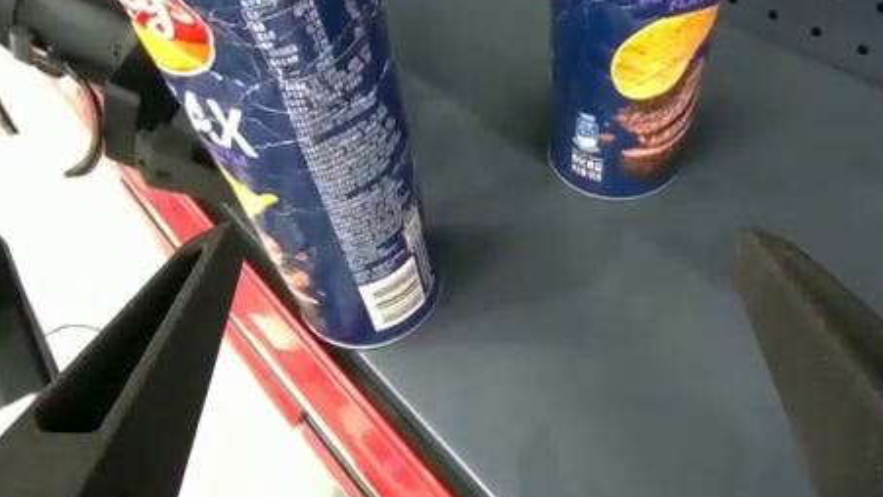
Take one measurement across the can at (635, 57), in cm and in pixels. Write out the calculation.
True size: about 5.7 cm
Endpoints: (553, 57), (705, 57)
Apparent size = 705 - 553 = 152 px
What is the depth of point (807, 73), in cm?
33.3
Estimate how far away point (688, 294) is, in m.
0.263
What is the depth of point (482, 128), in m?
0.340
